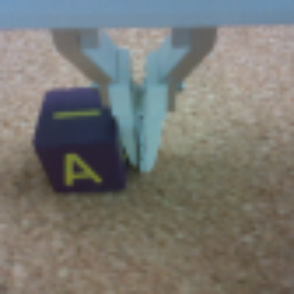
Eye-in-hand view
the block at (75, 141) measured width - 33 millimeters
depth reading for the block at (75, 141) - 145 millimeters
